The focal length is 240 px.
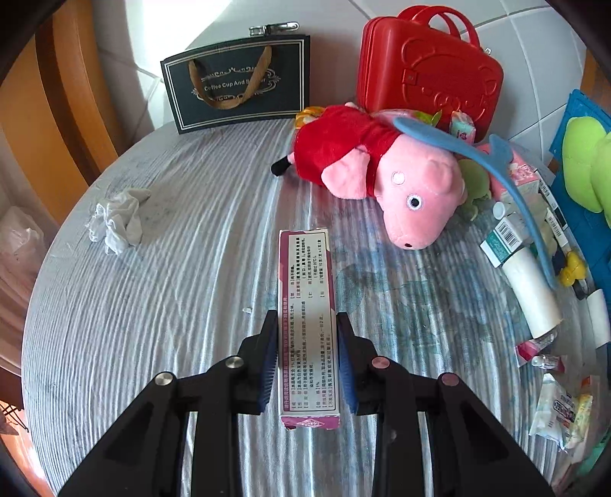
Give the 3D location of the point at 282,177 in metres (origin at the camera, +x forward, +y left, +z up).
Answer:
(0.294, 0.030, 0.106)

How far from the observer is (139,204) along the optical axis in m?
0.276

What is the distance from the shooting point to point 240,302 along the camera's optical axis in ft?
0.651

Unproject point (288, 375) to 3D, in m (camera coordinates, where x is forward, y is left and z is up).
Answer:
(0.102, 0.008, -0.055)

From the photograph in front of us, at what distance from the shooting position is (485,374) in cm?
15.1

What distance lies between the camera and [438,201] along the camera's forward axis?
18.2 centimetres

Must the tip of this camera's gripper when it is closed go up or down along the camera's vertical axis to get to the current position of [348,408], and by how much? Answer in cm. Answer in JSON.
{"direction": "down", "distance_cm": 7.8}

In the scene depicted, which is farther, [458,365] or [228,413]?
[458,365]

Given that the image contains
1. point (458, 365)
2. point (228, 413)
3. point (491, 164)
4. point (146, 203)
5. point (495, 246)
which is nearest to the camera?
point (228, 413)

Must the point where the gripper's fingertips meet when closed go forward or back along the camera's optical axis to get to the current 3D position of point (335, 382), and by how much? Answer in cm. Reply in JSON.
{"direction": "back", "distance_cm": 3.0}

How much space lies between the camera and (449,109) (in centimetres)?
31.4

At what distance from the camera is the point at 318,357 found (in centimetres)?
10.6

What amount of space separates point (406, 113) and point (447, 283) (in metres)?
0.215

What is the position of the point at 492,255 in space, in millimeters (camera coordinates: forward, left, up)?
(215, -224, 4)

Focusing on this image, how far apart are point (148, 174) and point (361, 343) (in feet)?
1.357

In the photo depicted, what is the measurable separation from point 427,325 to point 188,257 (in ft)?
0.799

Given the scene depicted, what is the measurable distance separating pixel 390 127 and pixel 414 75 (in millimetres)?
196

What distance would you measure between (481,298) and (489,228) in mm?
123

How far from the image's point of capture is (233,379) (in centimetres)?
6.9

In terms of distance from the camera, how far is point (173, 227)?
0.250 m

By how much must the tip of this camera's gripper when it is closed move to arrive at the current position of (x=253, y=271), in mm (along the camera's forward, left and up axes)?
(86, 48, 23)

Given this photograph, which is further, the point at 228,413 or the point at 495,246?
the point at 495,246

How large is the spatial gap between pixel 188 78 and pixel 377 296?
0.472 metres

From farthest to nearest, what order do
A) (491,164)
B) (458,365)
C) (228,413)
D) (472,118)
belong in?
(472,118), (491,164), (458,365), (228,413)

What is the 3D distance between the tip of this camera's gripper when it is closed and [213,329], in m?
0.098

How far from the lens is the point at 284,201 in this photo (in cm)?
26.8
